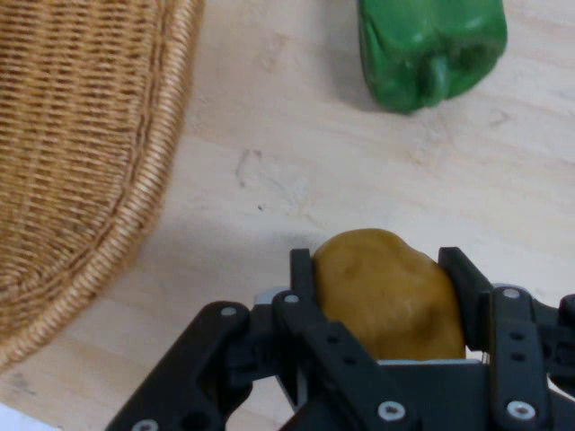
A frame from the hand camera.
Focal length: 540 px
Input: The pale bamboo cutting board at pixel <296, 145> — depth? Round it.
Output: 0.28 metres
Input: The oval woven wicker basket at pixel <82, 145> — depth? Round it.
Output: 0.29 metres
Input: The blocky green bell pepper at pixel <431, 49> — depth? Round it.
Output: 0.24 metres
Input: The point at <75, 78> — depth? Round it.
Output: 0.30 metres
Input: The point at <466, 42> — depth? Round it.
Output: 0.24 metres
